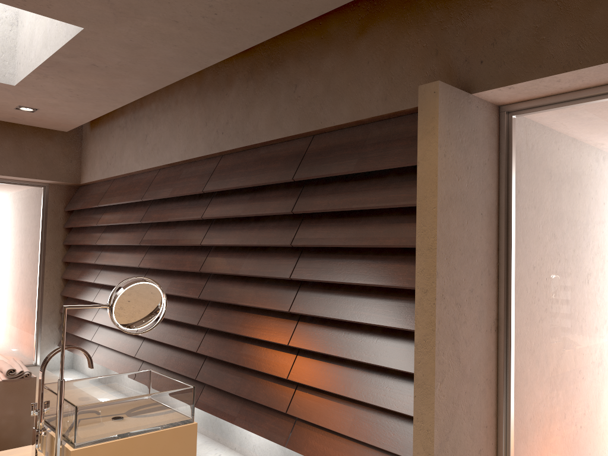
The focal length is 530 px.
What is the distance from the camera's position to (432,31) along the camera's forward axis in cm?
247

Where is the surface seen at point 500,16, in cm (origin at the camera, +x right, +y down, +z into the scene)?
(83, -89, 222)

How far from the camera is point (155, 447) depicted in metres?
1.73

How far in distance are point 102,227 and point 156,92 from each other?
1.60 metres

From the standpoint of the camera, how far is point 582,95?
2.19 m

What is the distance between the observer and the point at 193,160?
4.12m

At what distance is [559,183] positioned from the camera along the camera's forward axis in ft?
7.45

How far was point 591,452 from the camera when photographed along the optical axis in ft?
6.97

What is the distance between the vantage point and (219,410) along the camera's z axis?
11.4ft

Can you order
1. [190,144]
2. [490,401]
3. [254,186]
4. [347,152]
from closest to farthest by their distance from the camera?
[490,401] < [347,152] < [254,186] < [190,144]

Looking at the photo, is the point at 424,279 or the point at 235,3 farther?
the point at 235,3

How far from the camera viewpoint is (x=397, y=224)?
2532 millimetres

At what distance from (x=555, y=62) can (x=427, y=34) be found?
2.15 feet

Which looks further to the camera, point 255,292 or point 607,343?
point 255,292

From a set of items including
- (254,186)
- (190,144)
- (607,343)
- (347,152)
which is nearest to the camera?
(607,343)

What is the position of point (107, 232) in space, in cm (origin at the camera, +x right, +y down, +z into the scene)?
(-192, 4, 515)

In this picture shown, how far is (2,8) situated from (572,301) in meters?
4.26

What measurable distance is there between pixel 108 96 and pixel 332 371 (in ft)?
9.35

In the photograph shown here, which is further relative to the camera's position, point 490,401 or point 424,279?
point 490,401

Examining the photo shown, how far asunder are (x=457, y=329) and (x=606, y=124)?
103 cm

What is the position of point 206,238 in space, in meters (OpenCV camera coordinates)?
(-0.69, 0.08, 3.73)

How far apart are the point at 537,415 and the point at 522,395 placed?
0.32 ft

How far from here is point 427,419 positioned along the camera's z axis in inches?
82.1
